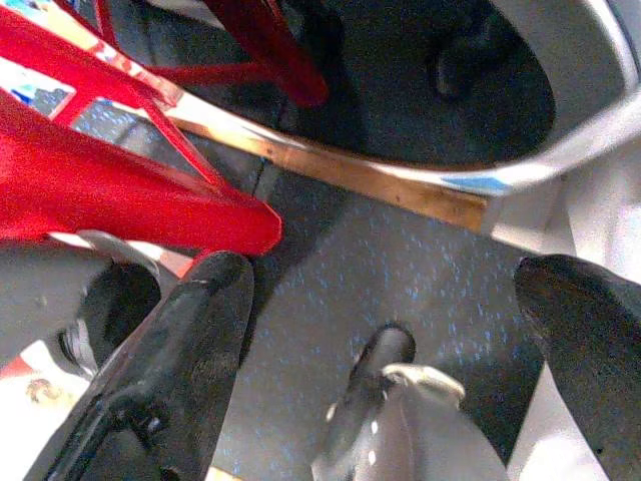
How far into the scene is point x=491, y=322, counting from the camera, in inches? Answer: 23.2in from the camera.
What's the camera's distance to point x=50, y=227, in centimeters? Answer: About 32.1cm from the camera.
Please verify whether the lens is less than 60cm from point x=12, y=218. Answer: Yes.
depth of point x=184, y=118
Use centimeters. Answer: Somewhere near 74.9cm.
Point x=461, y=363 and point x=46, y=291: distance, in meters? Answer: Around 0.530m.
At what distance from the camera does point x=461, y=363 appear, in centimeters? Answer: It's roughly 59.3cm from the lens.
